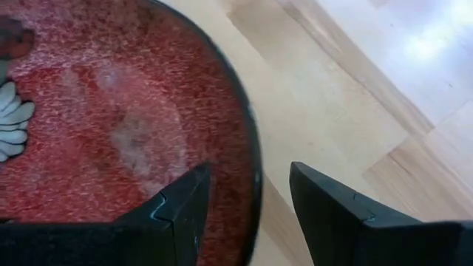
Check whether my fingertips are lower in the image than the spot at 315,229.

no

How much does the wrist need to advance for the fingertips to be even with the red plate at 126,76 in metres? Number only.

0.043

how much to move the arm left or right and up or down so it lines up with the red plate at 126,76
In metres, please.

left 0.073 / up 0.037

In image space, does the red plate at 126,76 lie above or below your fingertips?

above

